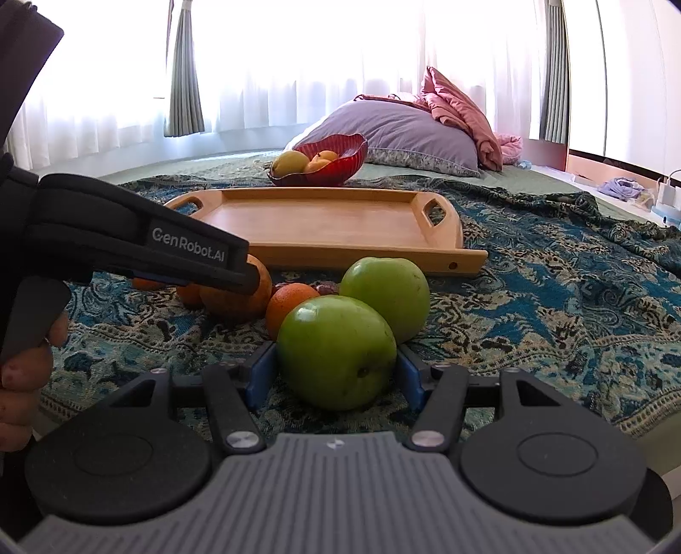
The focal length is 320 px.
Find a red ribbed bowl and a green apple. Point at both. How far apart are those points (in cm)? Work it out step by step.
Red ribbed bowl: pixel (344, 170), depth ≈ 58.0 cm
Green apple: pixel (336, 350), depth ≈ 11.1 cm
Difference across the image ≈ 22.1 cm
Depth difference = 58.0 - 11.1 = 46.9 cm
Distance = sqrt(difference across the image^2 + depth difference^2) = sqrt(22.1^2 + 46.9^2) = 51.8 cm
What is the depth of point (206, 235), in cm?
10.1
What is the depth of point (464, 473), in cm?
4.5
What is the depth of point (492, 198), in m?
0.547
